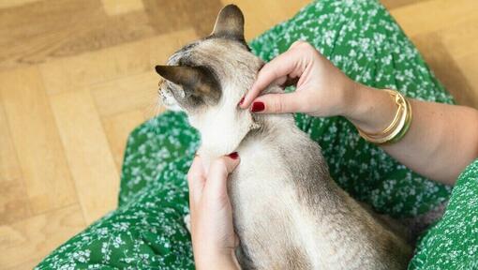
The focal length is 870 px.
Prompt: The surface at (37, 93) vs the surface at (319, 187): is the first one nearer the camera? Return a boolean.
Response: false

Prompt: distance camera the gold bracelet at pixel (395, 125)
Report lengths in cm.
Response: 91.3 cm

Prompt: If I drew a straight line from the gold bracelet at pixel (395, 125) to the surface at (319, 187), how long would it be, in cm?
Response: 11.0 cm

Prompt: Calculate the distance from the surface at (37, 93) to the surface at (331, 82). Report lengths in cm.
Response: 65.7 cm

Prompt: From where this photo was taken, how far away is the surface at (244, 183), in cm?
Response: 88.1 cm

